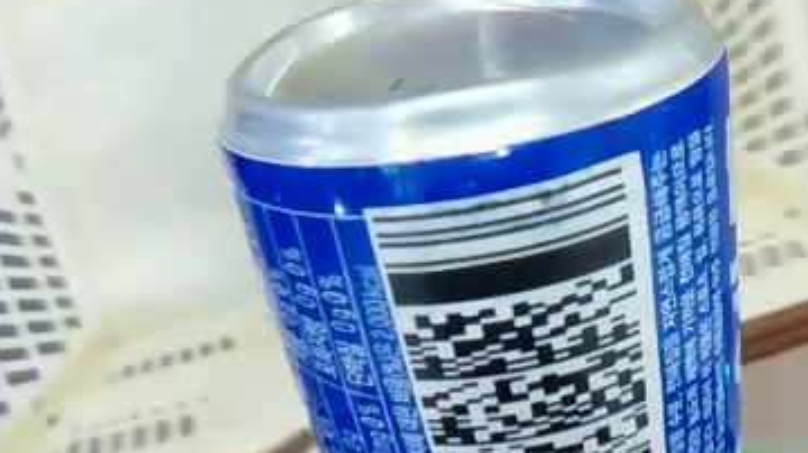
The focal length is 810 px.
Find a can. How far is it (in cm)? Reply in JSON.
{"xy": [479, 162], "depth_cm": 7.4}
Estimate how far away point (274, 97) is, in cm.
8.3
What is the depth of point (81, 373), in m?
0.376
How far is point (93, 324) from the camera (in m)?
0.412
